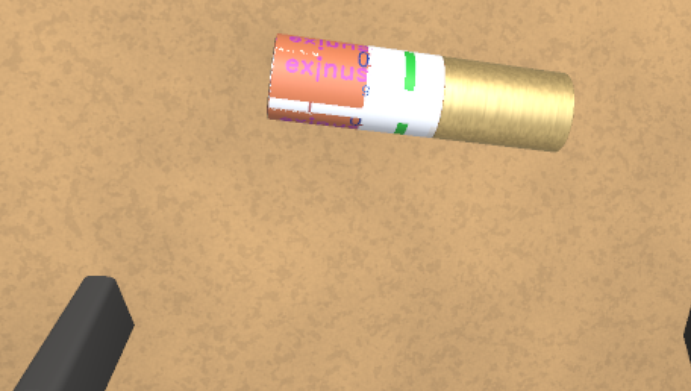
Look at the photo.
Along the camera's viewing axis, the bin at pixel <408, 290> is 18.5 cm out.
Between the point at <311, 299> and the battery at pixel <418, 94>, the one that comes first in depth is the battery at pixel <418, 94>.
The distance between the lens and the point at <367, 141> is 17.7 cm.
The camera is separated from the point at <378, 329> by 18.7 cm.
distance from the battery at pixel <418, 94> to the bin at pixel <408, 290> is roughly 5.2 cm
